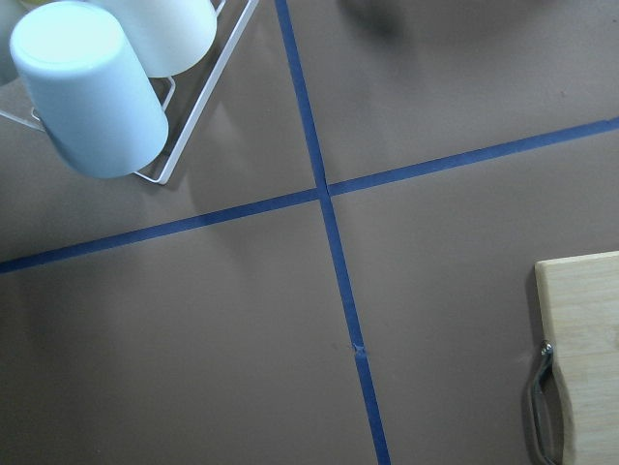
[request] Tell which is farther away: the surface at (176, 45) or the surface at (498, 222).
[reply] The surface at (498, 222).
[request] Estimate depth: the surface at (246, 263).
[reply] 37.6 centimeters.
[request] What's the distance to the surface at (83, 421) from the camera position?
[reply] 38.2 centimeters.
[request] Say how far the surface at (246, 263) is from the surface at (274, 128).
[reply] 11.6 centimeters.
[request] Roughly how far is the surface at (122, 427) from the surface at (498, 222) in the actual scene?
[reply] 35.5 centimeters.
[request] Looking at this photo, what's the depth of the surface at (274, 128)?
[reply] 37.7 centimeters.
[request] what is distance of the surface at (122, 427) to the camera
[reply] 38.0 centimeters.
